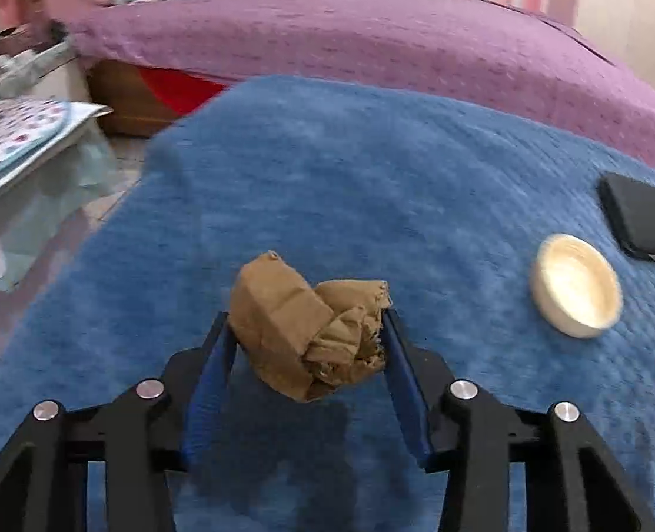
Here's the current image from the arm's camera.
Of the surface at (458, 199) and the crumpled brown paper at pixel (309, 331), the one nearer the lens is the crumpled brown paper at pixel (309, 331).
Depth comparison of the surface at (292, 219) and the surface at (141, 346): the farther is the surface at (292, 219).
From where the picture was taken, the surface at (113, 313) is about 14.9 centimeters away.
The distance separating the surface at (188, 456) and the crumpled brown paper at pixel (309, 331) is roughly 4.4 centimeters.
